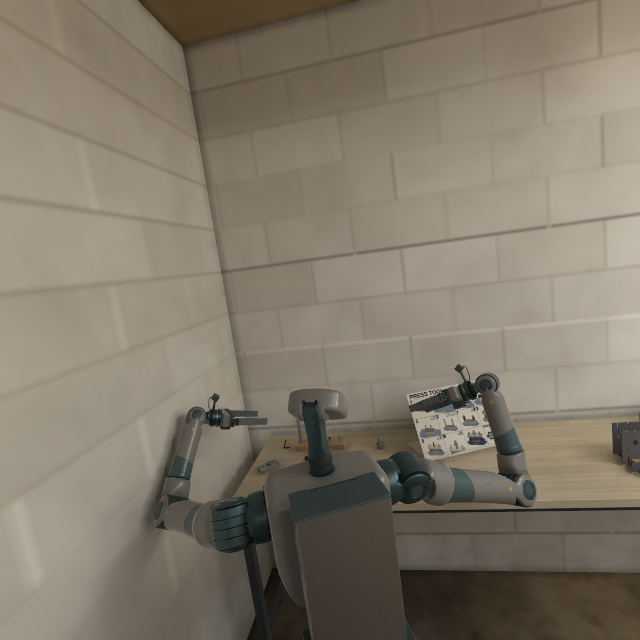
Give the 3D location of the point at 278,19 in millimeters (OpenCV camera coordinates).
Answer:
(-194, -1405, 1762)

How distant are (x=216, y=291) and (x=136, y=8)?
1202mm

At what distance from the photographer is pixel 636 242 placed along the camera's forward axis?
66.60 inches

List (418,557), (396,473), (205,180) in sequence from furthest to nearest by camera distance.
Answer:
(418,557), (205,180), (396,473)

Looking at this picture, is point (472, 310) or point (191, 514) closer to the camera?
point (191, 514)

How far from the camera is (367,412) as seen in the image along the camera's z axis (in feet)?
6.656

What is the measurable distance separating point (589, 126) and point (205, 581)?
99.96 inches

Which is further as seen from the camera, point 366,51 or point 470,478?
point 366,51

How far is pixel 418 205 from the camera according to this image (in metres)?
1.814

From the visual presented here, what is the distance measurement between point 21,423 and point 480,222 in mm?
1850

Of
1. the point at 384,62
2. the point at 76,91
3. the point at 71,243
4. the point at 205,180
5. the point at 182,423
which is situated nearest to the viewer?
the point at 71,243

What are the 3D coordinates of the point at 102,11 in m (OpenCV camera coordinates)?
(-0.754, -1.070, 1.306)

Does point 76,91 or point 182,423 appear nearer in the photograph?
point 76,91

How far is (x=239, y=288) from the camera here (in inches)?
79.90

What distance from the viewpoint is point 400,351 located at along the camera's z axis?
1.945 meters

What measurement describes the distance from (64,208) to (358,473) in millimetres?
1076

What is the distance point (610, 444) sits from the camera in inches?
62.91

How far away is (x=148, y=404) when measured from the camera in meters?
1.322

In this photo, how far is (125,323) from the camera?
4.106 ft

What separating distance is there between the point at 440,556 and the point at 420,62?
2.527 meters

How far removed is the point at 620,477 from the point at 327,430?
4.174 feet

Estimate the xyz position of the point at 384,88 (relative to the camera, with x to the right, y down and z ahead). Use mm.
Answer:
(300, -1077, 1753)

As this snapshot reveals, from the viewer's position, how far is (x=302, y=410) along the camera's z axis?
936 mm
